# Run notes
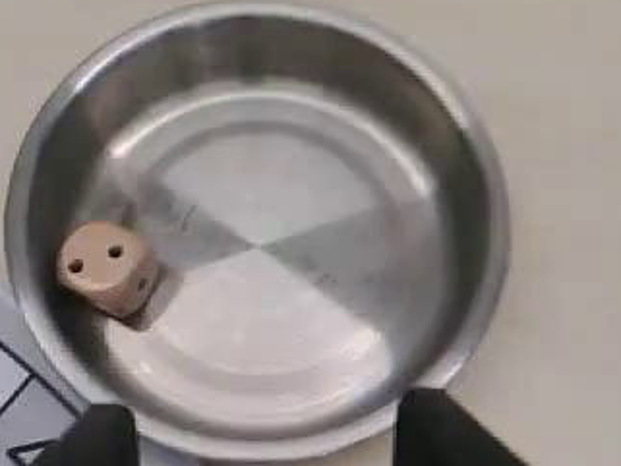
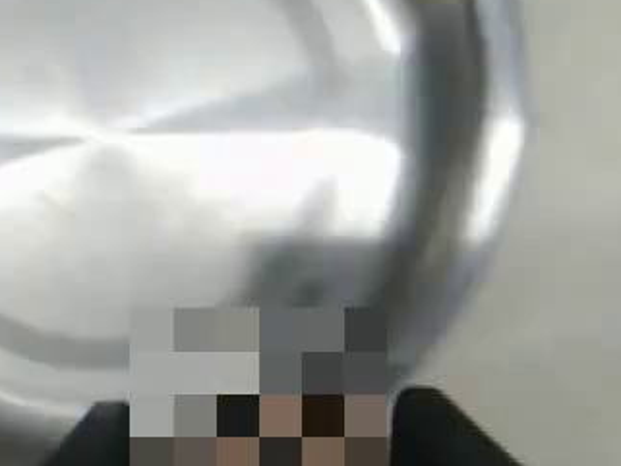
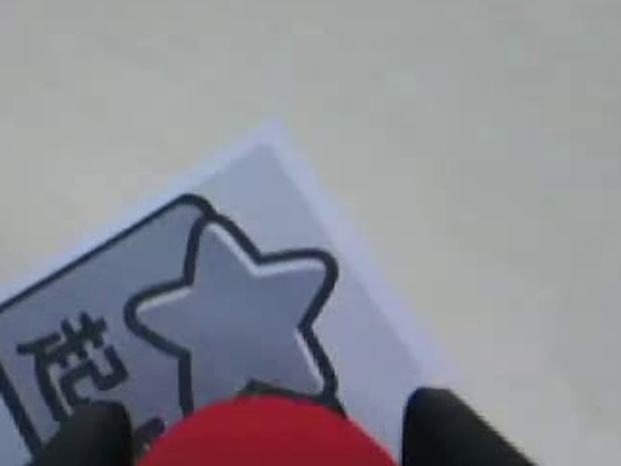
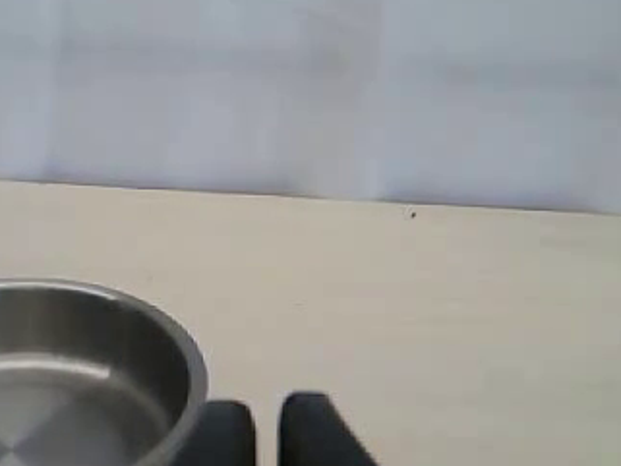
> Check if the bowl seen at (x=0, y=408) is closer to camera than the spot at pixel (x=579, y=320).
Yes
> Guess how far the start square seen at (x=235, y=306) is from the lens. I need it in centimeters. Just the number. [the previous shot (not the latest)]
16.8
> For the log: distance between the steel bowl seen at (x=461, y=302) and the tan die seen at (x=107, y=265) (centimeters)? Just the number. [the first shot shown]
13.0
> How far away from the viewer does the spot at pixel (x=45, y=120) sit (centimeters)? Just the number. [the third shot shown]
18.2
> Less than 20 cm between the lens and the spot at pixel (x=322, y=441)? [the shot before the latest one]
Yes
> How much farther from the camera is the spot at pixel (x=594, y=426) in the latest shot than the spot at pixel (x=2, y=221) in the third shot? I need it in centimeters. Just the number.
33.4
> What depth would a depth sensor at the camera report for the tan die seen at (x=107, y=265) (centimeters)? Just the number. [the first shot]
34.7
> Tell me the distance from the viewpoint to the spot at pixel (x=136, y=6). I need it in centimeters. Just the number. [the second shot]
23.3
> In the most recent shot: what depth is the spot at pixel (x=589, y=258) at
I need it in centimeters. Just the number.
69.5
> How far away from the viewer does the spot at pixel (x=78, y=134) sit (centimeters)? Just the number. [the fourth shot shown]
68.8
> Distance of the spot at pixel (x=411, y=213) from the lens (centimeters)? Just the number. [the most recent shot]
73.3
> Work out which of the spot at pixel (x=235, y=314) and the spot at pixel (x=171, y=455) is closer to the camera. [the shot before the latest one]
spot at pixel (x=171, y=455)
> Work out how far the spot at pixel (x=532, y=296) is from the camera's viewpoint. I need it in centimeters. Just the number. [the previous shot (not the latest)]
16.9
